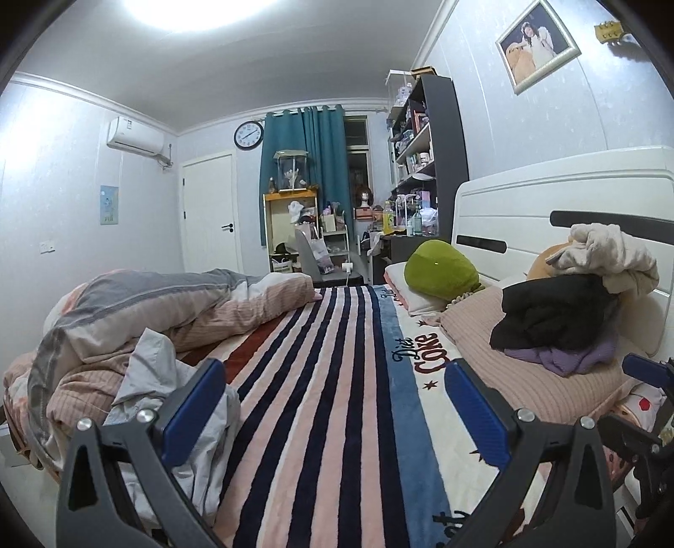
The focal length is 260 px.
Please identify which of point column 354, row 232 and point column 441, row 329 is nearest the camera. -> point column 441, row 329
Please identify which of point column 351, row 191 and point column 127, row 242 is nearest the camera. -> point column 127, row 242
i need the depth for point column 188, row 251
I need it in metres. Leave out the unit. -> 3.22
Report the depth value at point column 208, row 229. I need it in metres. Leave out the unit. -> 3.17
